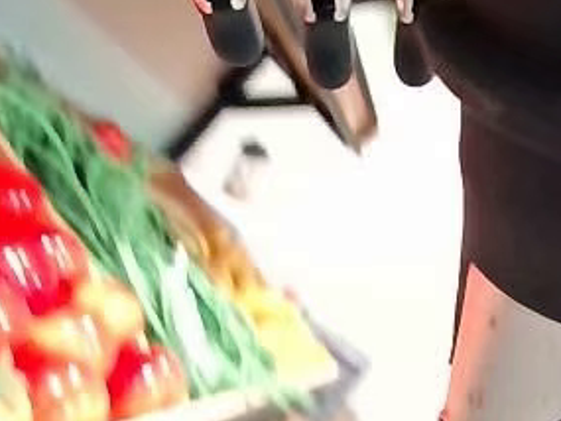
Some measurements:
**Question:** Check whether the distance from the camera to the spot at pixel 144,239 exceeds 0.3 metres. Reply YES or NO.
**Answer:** YES.

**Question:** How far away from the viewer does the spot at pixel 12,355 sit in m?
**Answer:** 0.396

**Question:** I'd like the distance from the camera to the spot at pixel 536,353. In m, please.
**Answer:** 0.075

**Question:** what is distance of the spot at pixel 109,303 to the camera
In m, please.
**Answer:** 0.508

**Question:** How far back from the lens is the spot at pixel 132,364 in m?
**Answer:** 0.491

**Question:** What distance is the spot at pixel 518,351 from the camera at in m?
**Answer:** 0.077

